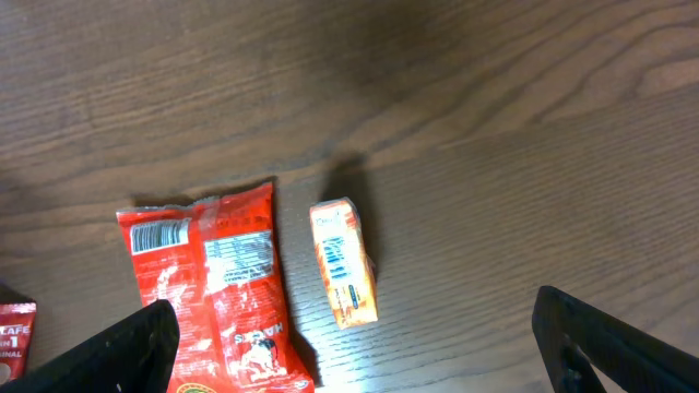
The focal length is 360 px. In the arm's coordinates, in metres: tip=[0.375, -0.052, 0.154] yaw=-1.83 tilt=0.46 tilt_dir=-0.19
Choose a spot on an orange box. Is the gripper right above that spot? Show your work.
Orange box: pixel (341, 254)
Where the gripper would land: (353, 260)
Offset right in the picture ≈ -0.007 m
Offset up in the picture ≈ 0.003 m
Picture right, in the arm's axes = (cos(yaw), sin(yaw)) = (cos(-1.83), sin(-1.83)) = (-0.256, -0.967)
Picture up, in the arm's axes = (-sin(yaw), cos(yaw)) = (0.967, -0.256)
Move = offset right · picture right + offset up · picture up = -0.007 · (-0.256, -0.967) + 0.003 · (0.967, -0.256) = (0.005, 0.006) m
Target = tip + move = (0.375, -0.052) + (0.005, 0.006) = (0.380, -0.046) m
Length of the move = √(0.005² + 0.006²) = 0.008 m
Lined up (within 0.02 m)? 0.008 < 0.02, so yes
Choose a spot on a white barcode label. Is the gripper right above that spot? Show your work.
White barcode label: pixel (156, 235)
Where the gripper would land: (353, 260)
Offset right in the picture ≈ -0.131 m
Offset up in the picture ≈ 0.012 m
Picture right, in the arm's axes = (cos(yaw), sin(yaw)) = (cos(-1.83), sin(-1.83)) = (-0.256, -0.967)
Picture up, in the arm's axes = (-sin(yaw), cos(yaw)) = (0.967, -0.256)
Move = offset right · picture right + offset up · picture up = -0.131 · (-0.256, -0.967) + 0.012 · (0.967, -0.256) = (0.045, 0.124) m
Target = tip + move = (0.375, -0.052) + (0.045, 0.124) = (0.420, 0.072) m
Length of the move = √(0.045² + 0.124²) = 0.132 m
Lined up (within 0.02 m)? 0.132 ≥ 0.02, so no
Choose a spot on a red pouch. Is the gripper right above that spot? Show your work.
Red pouch: pixel (200, 246)
Where the gripper would land: (353, 260)
Offset right in the picture ≈ -0.101 m
Offset up in the picture ≈ 0.005 m
Picture right, in the arm's axes = (cos(yaw), sin(yaw)) = (cos(-1.83), sin(-1.83)) = (-0.256, -0.967)
Picture up, in the arm's axes = (-sin(yaw), cos(yaw)) = (0.967, -0.256)
Move = offset right · picture right + offset up · picture up = -0.101 · (-0.256, -0.967) + 0.005 · (0.967, -0.256) = (0.031, 0.096) m
Target = tip + move = (0.375, -0.052) + (0.031, 0.096) = (0.406, 0.044) m
Length of the move = √(0.031² + 0.096²) = 0.101 m
Lined up (within 0.02 m)? 0.101 ≥ 0.02, so no
